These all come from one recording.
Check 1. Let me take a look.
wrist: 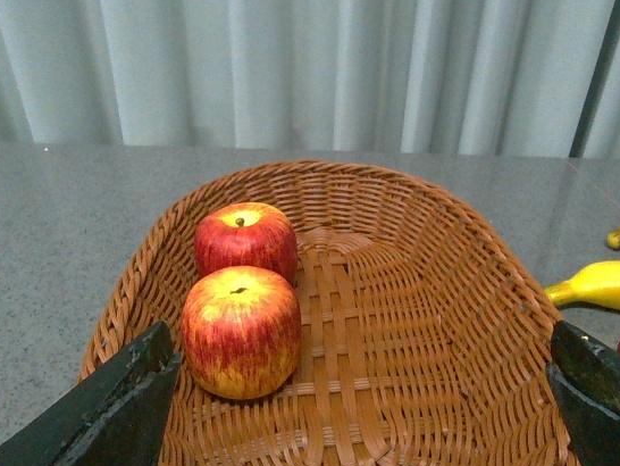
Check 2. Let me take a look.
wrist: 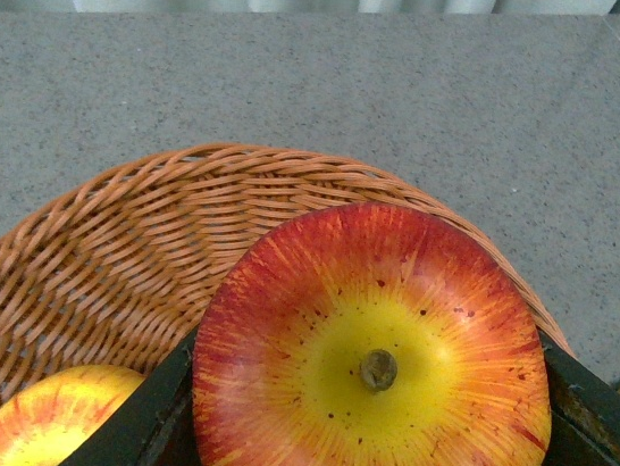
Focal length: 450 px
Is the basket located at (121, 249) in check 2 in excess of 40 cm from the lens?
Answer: No
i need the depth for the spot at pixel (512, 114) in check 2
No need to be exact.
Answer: 34 cm
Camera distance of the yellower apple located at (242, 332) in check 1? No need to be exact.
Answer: 23 cm
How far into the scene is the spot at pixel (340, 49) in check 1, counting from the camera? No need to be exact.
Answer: 59 cm
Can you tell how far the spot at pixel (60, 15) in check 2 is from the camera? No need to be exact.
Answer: 36 cm
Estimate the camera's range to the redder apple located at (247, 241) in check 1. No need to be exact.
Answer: 29 cm
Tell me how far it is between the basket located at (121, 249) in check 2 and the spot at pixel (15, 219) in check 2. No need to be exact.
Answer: 10 cm
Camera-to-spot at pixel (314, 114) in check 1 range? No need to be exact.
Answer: 66 cm
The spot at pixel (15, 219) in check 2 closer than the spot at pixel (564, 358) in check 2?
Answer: No
